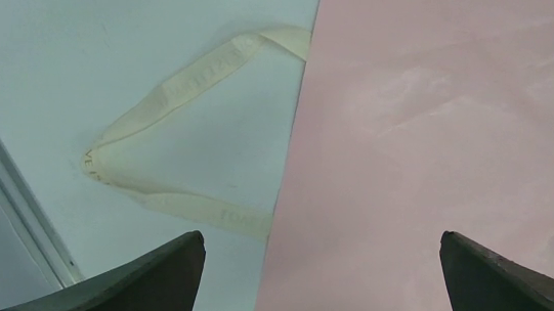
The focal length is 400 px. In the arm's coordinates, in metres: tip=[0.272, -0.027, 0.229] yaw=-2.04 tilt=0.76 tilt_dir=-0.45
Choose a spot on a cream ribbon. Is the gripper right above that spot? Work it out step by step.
Cream ribbon: at (235, 218)
Where the gripper would land: (327, 185)
Error right in the picture ≈ -0.083 m
Error up in the picture ≈ -0.031 m
Picture right, in the arm's axes = (cos(yaw), sin(yaw)) = (cos(-2.04), sin(-2.04)) = (-0.452, -0.892)
Picture up, in the arm's axes = (-sin(yaw), cos(yaw)) = (0.892, -0.452)
Move = error right × picture right + error up × picture up = -0.083 × (-0.452, -0.892) + (-0.031) × (0.892, -0.452) = (0.010, 0.088) m
Goal = tip + move = (0.272, -0.027) + (0.010, 0.088) = (0.282, 0.061) m
Length of the move = √(0.010² + 0.088²) = 0.089 m
Lined up (within 0.02 m)? 0.089 ≥ 0.02, so no
